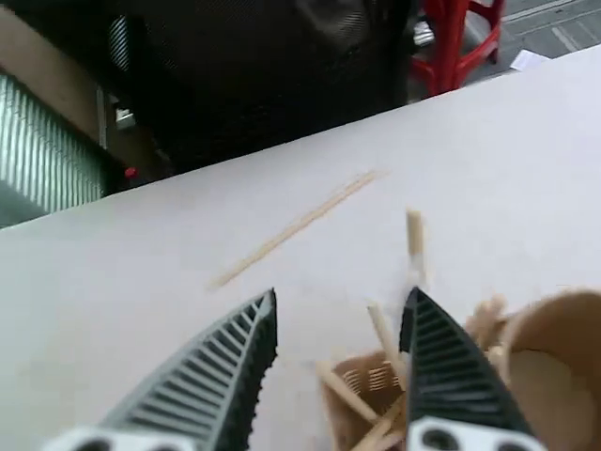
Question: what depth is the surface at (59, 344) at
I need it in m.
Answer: It's roughly 0.389 m from the lens.

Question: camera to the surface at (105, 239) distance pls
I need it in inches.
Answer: Close to 17.2 in.

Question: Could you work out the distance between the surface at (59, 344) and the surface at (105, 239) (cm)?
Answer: Roughly 10.8 cm in a straight line.

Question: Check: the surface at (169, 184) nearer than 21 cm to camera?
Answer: nope

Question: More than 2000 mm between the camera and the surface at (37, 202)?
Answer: nope

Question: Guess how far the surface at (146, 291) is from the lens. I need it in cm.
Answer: I'd say 40.1 cm.

